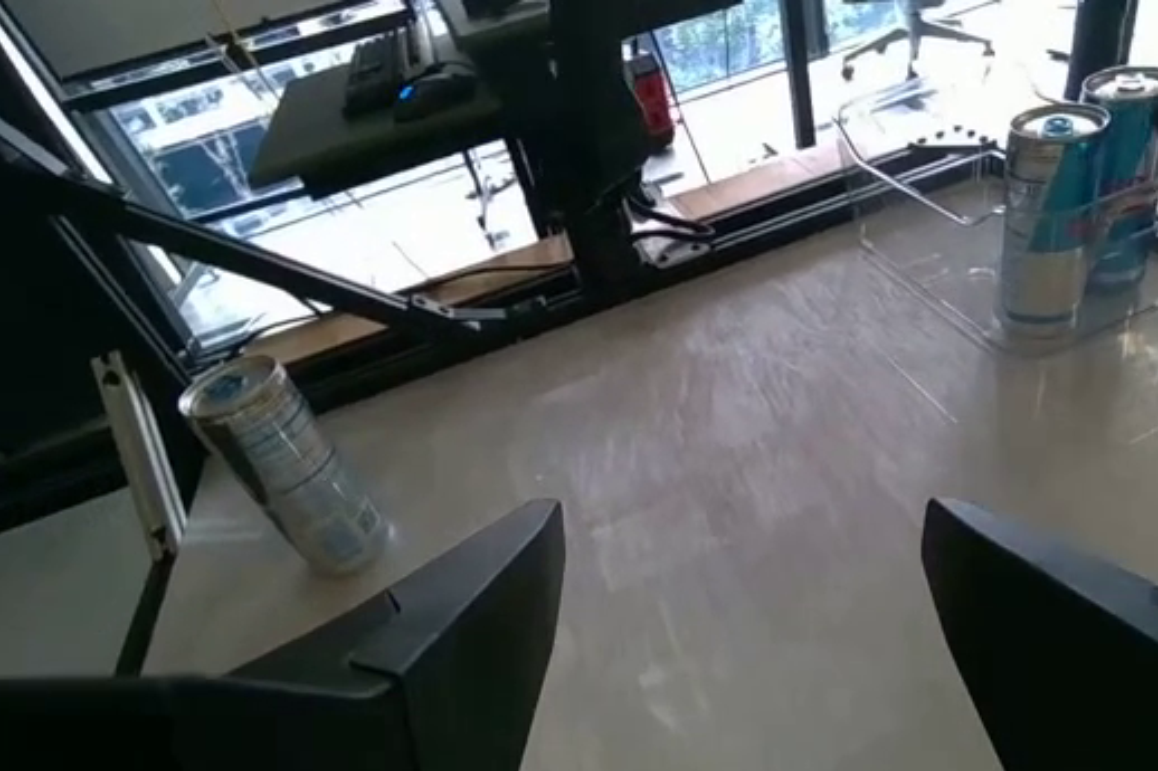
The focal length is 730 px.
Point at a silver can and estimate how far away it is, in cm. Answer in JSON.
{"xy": [247, 412], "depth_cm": 36.9}
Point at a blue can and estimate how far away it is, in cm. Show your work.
Location: (1125, 90)
Edges: (1094, 289), (1136, 68)
Apparent size = √((1136 − 1094)² + (289 − 68)²) = 225 px
Real size ≈ 13.4 cm
Depth = focal length × real size / apparent size = 730 × 13.4 / 225 = 43.5 cm
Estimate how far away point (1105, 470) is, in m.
0.392
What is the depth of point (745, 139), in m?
2.883
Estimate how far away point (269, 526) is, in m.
0.499
